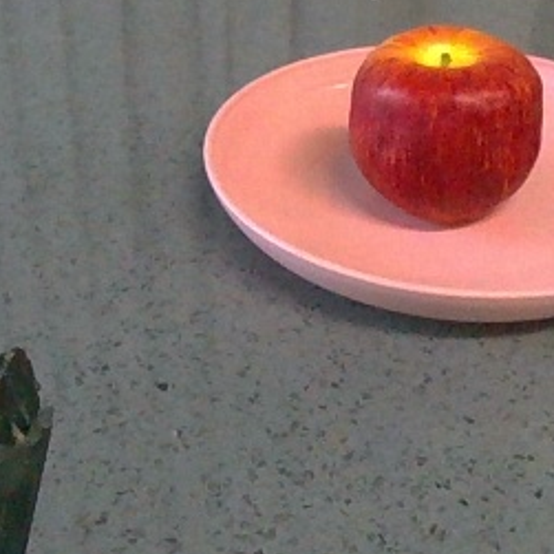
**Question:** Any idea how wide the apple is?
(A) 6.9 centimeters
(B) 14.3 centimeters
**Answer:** A

